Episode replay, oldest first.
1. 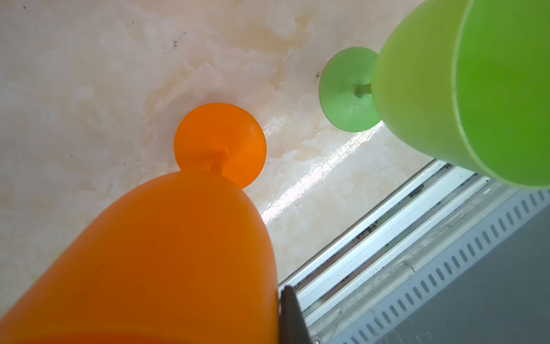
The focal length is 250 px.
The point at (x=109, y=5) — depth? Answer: The point at (x=109, y=5) sits about 204mm away.
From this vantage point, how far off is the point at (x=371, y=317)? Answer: Approximately 300mm.
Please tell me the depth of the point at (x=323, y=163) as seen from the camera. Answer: 257mm.
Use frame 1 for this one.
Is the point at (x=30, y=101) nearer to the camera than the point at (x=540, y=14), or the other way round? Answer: The point at (x=540, y=14) is nearer the lens.
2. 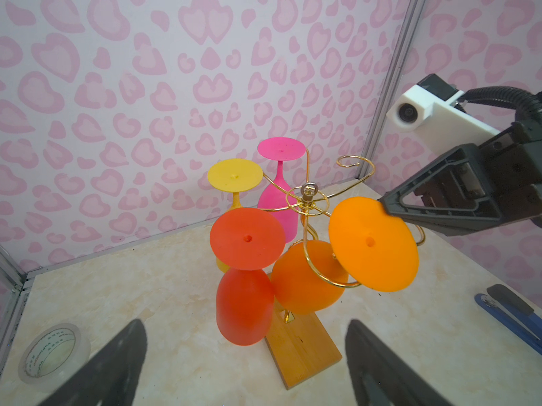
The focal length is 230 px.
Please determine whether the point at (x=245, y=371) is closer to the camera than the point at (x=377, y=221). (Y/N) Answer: N.
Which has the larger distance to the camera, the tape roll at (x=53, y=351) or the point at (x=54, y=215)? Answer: the point at (x=54, y=215)
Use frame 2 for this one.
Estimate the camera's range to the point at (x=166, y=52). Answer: Estimated at 477mm.
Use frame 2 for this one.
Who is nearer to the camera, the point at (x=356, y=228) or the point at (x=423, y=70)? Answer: I'd say the point at (x=356, y=228).
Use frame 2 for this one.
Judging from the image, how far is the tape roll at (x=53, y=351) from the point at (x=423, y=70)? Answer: Just about 1157mm.
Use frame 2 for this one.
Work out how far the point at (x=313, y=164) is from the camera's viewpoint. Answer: 869mm, roughly.
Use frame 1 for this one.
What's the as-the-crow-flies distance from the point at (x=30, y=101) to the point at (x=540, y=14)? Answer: My estimate is 340mm.
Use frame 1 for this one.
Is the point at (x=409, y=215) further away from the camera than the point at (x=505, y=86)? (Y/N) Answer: Y.
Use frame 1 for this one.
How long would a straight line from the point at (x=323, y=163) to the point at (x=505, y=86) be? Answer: roughly 150mm
